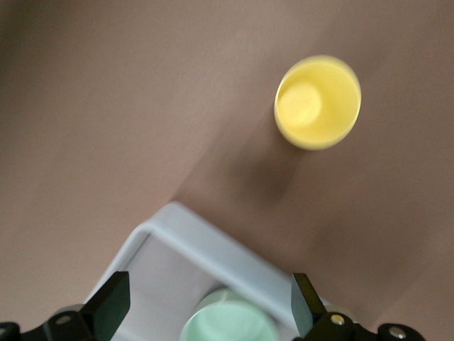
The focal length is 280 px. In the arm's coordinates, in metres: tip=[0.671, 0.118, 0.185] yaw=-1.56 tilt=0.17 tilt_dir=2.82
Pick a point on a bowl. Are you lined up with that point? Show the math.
Bowl: pixel (230, 323)
Going straight down, the gripper lands at: (229, 185)
Error right in the image ≈ -0.001 m
Error up in the image ≈ -0.210 m
Image right, in the arm's axes = (cos(yaw), sin(yaw)) = (cos(-1.56), sin(-1.56)) = (0.011, -1.000)
Image up, in the arm's axes = (-sin(yaw), cos(yaw)) = (1.000, 0.011)
Move = error right × image right + error up × image up = -0.001 × (0.011, -1.000) + (-0.210) × (1.000, 0.011) = (-0.210, -0.001) m
Goal = tip + move = (0.671, 0.118) + (-0.210, -0.001) = (0.461, 0.117) m
Distance to move = √((-0.210)² + (-0.001)²) = 0.210 m
Lined up (within 0.02 m)? 0.210 ≥ 0.02, so no
